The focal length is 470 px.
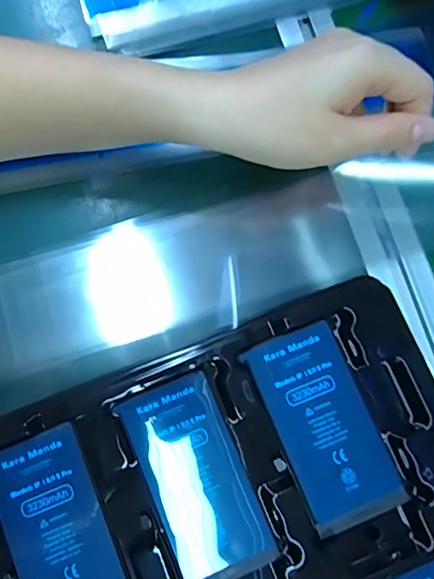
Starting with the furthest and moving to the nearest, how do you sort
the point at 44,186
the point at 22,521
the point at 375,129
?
1. the point at 44,186
2. the point at 375,129
3. the point at 22,521

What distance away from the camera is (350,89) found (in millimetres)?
239

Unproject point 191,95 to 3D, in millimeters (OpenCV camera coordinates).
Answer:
(-14, -99, 238)

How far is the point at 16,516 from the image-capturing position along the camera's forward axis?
20.1 cm

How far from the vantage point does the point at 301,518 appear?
0.217 meters

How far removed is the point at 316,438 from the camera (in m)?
0.226

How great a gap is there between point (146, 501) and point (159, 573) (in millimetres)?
28

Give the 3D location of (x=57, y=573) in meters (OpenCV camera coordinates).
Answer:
(-0.069, 0.120, 0.201)

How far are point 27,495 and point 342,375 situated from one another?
0.494 feet

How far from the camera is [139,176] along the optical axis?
0.308 m

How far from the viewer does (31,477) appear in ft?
0.669

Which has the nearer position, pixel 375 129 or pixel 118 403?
pixel 118 403

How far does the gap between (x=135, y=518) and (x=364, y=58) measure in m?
0.238

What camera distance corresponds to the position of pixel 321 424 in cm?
22.7

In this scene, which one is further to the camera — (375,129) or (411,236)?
(411,236)

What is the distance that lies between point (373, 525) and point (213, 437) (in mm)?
80

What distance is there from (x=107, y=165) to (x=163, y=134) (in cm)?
6.8

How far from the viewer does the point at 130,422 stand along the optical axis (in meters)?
0.216

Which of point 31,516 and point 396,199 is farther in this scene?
point 396,199

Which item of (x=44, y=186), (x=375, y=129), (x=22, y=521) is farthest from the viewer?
(x=44, y=186)

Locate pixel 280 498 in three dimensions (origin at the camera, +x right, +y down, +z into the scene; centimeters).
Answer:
(2.5, 9.0, 21.7)

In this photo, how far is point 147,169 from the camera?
12.15 inches

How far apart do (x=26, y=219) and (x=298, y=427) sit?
203 mm
